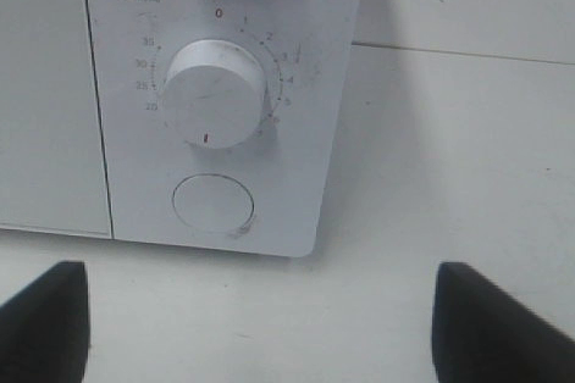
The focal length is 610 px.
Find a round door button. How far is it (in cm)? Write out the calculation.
Position in the image: (213, 205)
Edge pixels: (173, 204), (253, 204)
Apparent size = 253 - 173 = 80 px
Real size: about 3.5 cm
Depth = focal length * real size / apparent size = 610 * 3.5 / 80 = 26.7 cm
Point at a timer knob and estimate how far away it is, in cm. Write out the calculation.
Position in the image: (215, 94)
Edge pixels: (214, 40), (214, 149)
Apparent size = 149 - 40 = 109 px
Real size: about 4.0 cm
Depth = focal length * real size / apparent size = 610 * 4.0 / 109 = 22.4 cm
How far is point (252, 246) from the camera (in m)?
0.281
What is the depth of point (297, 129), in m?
0.239
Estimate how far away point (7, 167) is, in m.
0.263
